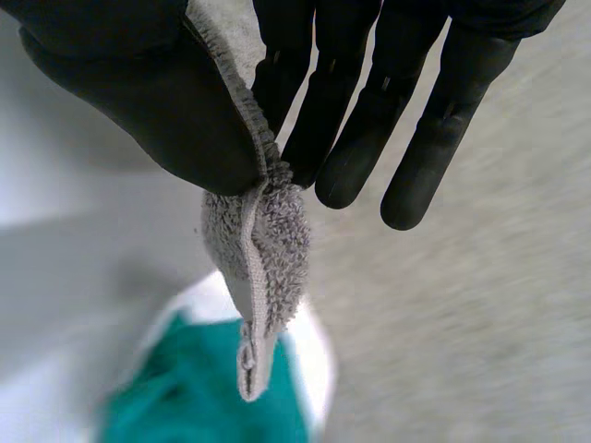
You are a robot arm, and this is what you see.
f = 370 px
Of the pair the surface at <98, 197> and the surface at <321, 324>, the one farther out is the surface at <321, 324>.
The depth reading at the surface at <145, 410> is 21.0 cm.
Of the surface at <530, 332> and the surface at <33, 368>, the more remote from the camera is the surface at <530, 332>.
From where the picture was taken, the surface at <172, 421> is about 21.2 cm away.
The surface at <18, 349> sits 20.1 cm from the camera.
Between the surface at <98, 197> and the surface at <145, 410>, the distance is 17.1 cm.
